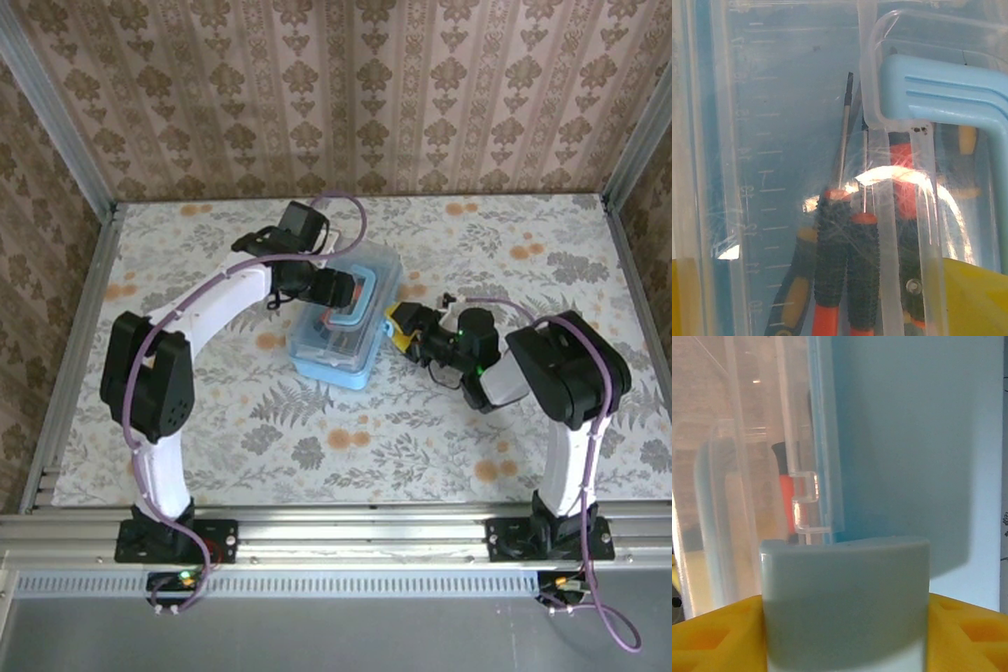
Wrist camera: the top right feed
> What is the forward (approach-axis) distance from the jaw tips to the pale-blue handle at (973, 106)? Tell me briefly.
Something like 1.1 in.
> In the camera on the hand, the pale-blue handle at (973, 106) is how much up or down from the gripper center line? Tell me briefly.
The pale-blue handle at (973, 106) is 1.9 in up.
> How much do the fingers need to go left or right to get in line with the pale-blue handle at (973, 106)? Tell me briefly.
About 2.1 in to the right, I think.
